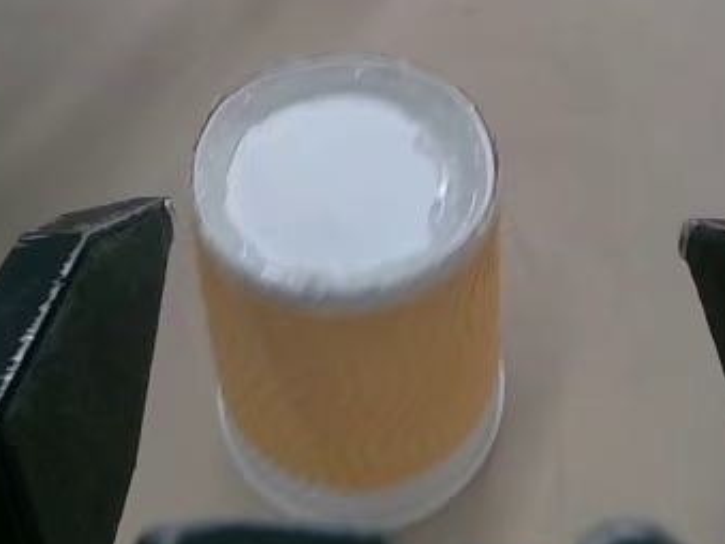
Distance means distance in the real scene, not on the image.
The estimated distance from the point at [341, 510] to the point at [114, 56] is 7 inches.
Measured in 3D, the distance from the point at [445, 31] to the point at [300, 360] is 6 inches.
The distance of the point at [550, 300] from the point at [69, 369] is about 7 inches.
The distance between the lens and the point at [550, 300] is 9 inches.
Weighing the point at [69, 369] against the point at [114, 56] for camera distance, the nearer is the point at [69, 369].
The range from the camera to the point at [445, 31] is 11 inches.
